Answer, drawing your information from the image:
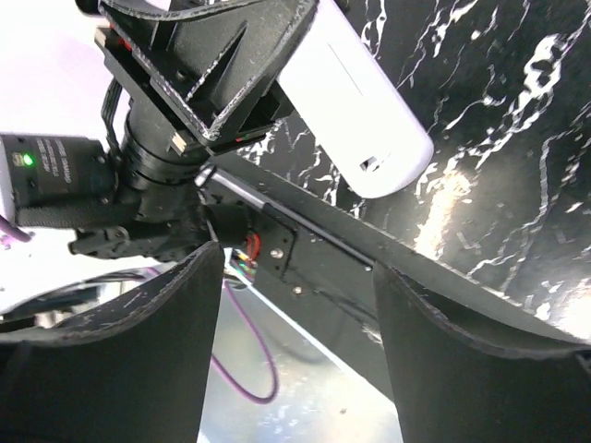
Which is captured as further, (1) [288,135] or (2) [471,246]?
(1) [288,135]

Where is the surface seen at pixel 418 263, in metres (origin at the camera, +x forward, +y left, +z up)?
(0.363, -0.120, -0.038)

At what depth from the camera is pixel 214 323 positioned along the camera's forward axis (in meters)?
0.136

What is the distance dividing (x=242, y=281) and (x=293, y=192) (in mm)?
165

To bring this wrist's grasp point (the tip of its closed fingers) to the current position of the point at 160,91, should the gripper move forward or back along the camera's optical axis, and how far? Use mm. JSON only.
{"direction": "forward", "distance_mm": 40}

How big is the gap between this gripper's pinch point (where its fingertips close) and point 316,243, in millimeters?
292

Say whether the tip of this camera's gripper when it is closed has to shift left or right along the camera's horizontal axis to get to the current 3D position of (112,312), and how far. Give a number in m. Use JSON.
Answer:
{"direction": "left", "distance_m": 0.043}

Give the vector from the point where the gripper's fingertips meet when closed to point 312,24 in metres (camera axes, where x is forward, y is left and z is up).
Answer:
(0.010, -0.008, 0.109)

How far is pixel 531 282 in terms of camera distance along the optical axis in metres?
0.295

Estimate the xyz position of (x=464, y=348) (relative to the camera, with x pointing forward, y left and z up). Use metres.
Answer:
(0.074, -0.034, -0.025)

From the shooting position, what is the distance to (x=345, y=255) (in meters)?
0.415

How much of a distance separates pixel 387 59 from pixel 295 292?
0.945 ft

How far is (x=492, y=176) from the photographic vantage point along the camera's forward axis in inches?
12.10

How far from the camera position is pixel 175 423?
3.52 inches

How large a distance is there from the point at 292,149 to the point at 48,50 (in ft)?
1.285

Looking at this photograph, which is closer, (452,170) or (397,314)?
(397,314)

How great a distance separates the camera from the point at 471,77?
1.023 ft

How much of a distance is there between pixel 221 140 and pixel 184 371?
0.126 metres

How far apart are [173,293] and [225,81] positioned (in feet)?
0.415

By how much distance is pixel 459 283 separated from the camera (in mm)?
337

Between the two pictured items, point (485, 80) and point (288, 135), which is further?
point (288, 135)

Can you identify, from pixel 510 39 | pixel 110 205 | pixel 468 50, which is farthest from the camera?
pixel 468 50

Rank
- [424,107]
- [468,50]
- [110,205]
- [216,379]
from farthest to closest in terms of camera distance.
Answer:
[216,379] → [424,107] → [468,50] → [110,205]

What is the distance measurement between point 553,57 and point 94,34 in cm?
31.7

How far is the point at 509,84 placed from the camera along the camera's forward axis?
29.3cm

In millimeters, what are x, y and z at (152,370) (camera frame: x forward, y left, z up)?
(74, 30, -30)

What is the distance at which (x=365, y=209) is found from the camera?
393 millimetres
